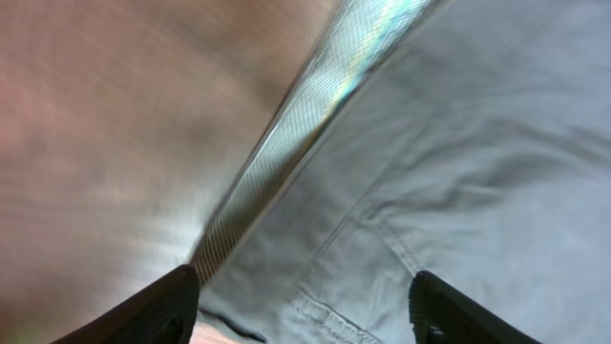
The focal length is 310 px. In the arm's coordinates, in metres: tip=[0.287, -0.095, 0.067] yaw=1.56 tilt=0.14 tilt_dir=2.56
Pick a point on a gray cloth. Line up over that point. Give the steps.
Gray cloth: at (449, 182)
Going straight down, the gripper lands at: (296, 210)
Gap right in the picture ≈ 0.080 m
Gap up in the picture ≈ 0.006 m
Picture right, in the arm's axes = (cos(yaw), sin(yaw)) = (cos(1.56), sin(1.56)) = (0.011, 1.000)
Picture up, in the arm's axes = (-sin(yaw), cos(yaw)) = (-1.000, 0.011)
Move = gap right × picture right + gap up × picture up = 0.080 × (0.011, 1.000) + 0.006 × (-1.000, 0.011) = (-0.005, 0.080) m
Goal = tip + move = (0.287, -0.095) + (-0.005, 0.080) = (0.282, -0.015) m
Distance to move = √((-0.005)² + 0.080²) = 0.080 m
Lined up already (within 0.02 m)? 0.080 ≥ 0.02, so no
